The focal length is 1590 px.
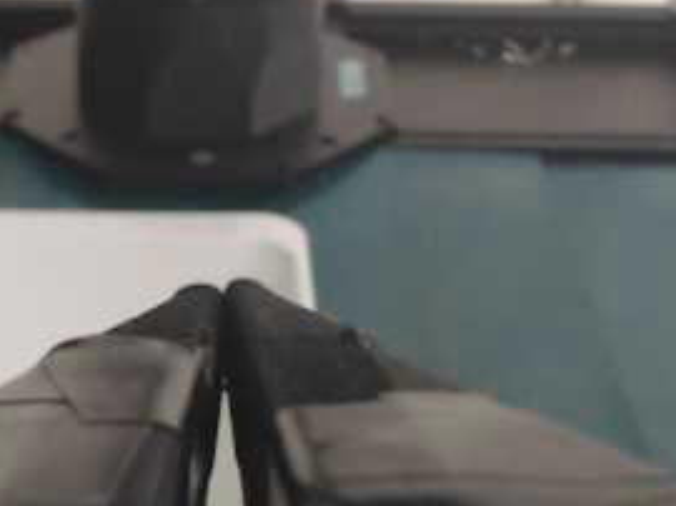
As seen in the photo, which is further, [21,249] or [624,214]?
[624,214]

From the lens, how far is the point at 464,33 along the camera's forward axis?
3.078 feet

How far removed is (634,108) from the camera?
869mm

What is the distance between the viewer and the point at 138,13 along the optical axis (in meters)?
0.716

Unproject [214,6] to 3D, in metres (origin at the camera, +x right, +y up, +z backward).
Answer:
(-0.056, 0.111, -0.715)

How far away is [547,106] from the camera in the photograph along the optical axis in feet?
2.838

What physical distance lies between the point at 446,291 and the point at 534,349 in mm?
51

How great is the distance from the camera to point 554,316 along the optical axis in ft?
2.262

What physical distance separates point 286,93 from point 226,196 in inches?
2.51

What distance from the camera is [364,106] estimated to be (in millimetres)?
811

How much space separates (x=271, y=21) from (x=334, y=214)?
95 millimetres

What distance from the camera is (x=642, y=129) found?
845mm

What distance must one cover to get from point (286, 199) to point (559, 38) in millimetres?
252

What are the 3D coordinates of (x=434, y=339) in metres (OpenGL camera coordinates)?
(0.040, -0.036, -0.665)

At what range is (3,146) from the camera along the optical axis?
2.547 ft

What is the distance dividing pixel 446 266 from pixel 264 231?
20.6 cm

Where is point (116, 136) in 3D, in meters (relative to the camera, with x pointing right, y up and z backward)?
(-0.106, 0.056, -0.759)

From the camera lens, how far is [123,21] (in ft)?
2.372

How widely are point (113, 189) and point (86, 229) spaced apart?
22.6cm
